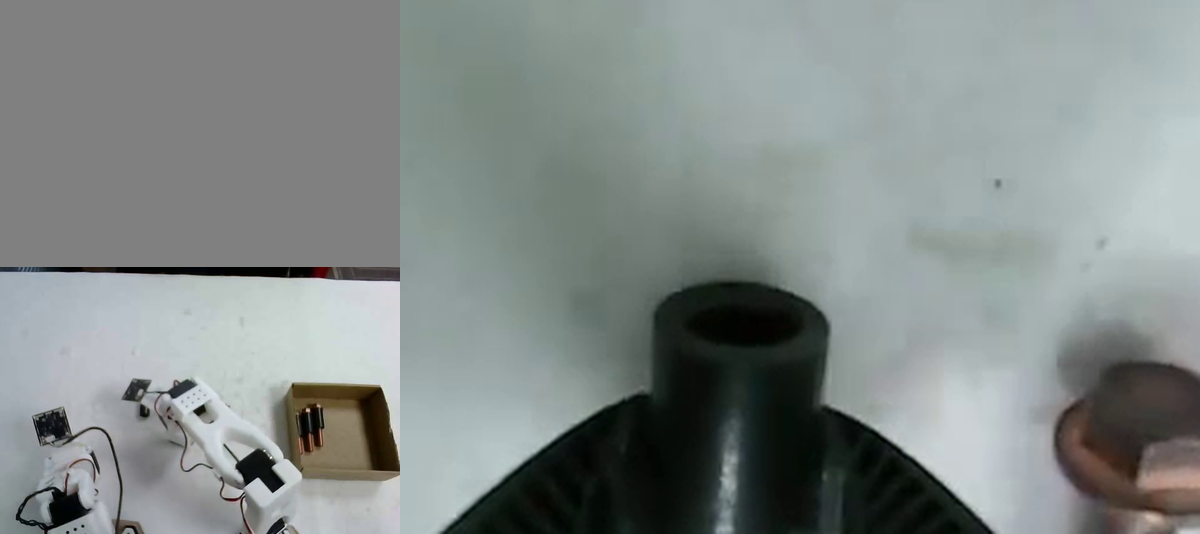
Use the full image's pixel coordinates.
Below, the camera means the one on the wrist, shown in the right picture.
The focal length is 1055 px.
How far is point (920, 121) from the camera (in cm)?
12.8
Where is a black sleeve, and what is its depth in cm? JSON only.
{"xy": [737, 448], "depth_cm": 12.0}
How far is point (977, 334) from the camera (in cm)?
14.1
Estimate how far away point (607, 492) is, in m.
0.119
